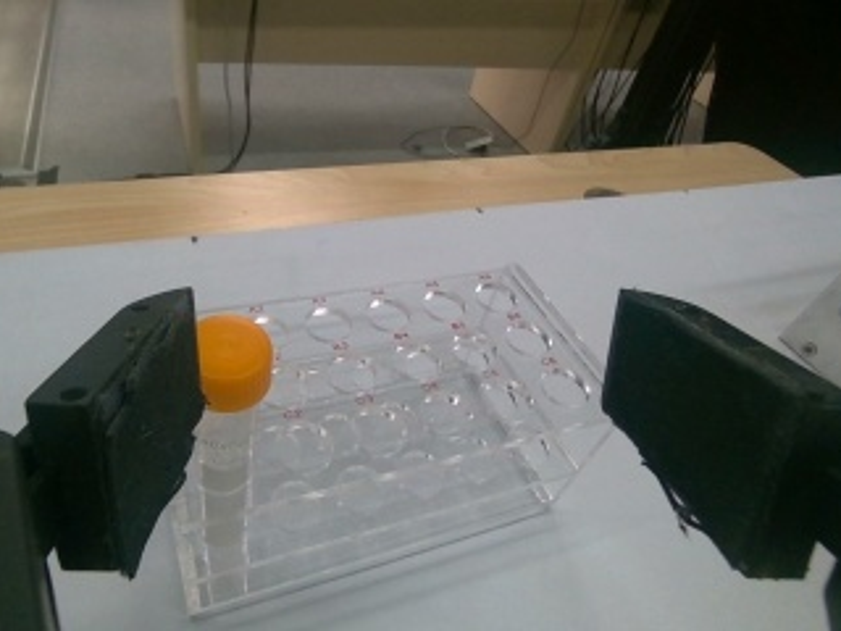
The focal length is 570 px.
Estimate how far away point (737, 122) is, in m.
1.284
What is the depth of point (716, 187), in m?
0.481
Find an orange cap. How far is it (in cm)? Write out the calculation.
Position in the image: (235, 343)
Edges: (235, 316), (235, 411)
Span in pixels = 411 - 316 = 95 px
True span ≈ 2.2 cm
Distance from the camera = focal length · true span / span in pixels = 570 · 2.2 / 95 = 13.2 cm
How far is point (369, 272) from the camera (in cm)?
34.3
